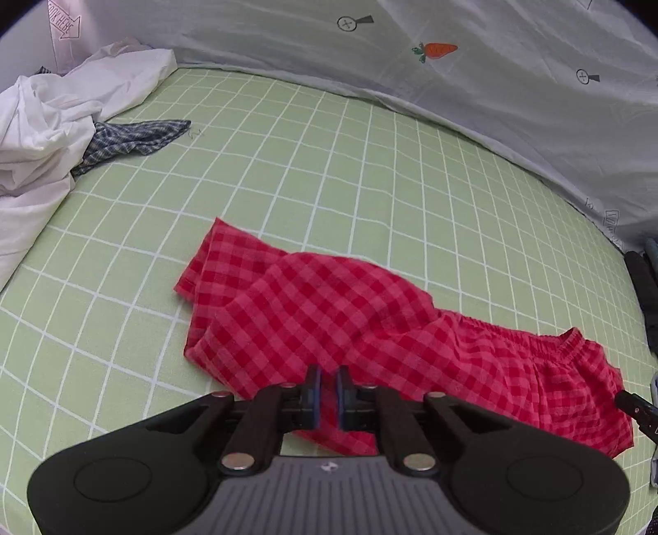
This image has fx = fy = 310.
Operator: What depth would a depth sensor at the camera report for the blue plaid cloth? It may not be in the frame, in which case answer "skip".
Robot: About 25.3 centimetres
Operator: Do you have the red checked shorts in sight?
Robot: Yes
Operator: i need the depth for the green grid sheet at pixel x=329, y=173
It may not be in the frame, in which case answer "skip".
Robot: About 30.3 centimetres
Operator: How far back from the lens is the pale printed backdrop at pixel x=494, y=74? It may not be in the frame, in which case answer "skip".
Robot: About 33.6 centimetres
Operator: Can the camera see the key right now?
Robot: No
